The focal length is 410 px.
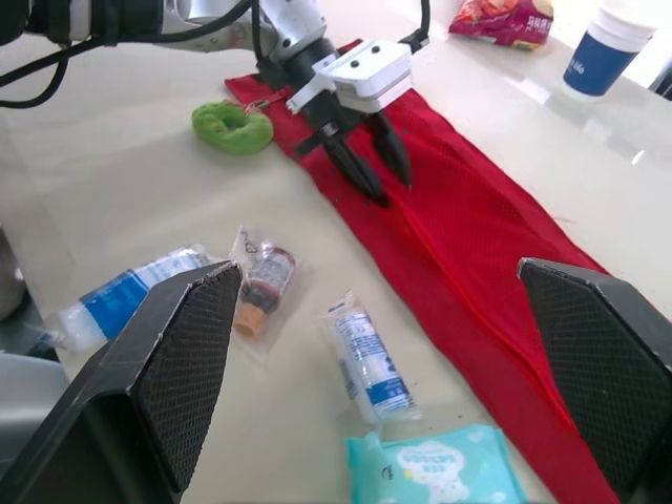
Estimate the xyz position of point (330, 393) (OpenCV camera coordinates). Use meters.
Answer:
(-0.002, 0.092, 0.264)

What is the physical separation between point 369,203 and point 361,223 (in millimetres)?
23

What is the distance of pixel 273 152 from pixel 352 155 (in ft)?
0.295

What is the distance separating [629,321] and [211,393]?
3.02 inches

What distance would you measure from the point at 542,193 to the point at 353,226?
0.214 m

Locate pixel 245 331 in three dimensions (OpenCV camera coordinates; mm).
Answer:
(-61, 55, 281)

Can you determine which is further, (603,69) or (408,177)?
(603,69)

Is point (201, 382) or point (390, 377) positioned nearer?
point (201, 382)

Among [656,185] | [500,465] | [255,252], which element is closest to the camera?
[500,465]

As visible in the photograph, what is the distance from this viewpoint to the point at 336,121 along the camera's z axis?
0.327 metres

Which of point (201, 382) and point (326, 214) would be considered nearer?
point (201, 382)

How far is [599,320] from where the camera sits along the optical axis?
2.80 inches

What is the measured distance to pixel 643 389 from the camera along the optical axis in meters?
0.062

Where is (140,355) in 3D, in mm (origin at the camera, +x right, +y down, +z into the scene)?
(-29, 16, 61)

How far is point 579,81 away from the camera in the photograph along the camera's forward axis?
1.775ft

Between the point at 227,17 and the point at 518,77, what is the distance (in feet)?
1.457

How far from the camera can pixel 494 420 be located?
0.265 meters

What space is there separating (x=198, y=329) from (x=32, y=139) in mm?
391

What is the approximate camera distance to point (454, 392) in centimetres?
27.6

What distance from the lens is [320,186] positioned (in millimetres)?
371

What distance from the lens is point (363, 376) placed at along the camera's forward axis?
0.261 m

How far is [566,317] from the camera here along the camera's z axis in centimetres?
8.2

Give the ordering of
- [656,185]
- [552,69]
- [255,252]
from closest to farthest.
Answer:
[255,252] → [656,185] → [552,69]
